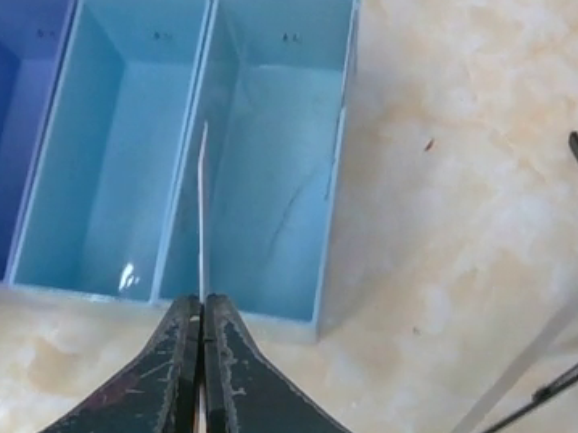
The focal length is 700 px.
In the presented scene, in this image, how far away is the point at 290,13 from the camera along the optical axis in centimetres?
36.5

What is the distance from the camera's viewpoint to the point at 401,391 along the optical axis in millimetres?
360

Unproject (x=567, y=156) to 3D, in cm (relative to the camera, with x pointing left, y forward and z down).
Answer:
(-14.8, 38.8, -3.2)

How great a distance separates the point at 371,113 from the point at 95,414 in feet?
1.126

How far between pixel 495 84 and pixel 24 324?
303 millimetres

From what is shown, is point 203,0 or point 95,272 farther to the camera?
point 95,272

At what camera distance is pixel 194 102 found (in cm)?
34.0

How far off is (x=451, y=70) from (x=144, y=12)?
178mm

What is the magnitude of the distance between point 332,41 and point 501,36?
4.10 inches

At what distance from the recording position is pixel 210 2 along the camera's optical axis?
1.171 feet

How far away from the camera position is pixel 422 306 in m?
0.372

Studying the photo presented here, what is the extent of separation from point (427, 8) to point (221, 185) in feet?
0.537

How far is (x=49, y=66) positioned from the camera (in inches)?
17.35

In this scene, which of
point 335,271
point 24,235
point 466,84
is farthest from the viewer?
point 466,84

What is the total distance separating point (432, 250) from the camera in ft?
1.249

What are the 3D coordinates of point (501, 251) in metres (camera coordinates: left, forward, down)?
(-0.110, 0.376, 0.018)

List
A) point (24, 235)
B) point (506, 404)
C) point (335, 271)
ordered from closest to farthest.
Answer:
1. point (24, 235)
2. point (506, 404)
3. point (335, 271)

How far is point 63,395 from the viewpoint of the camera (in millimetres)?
378

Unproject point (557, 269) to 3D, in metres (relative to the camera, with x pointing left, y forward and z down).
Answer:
(-0.137, 0.370, 0.027)

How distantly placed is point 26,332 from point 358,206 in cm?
20.3

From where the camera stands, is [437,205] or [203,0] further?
[437,205]

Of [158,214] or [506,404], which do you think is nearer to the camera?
[506,404]

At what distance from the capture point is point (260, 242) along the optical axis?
38.6 centimetres
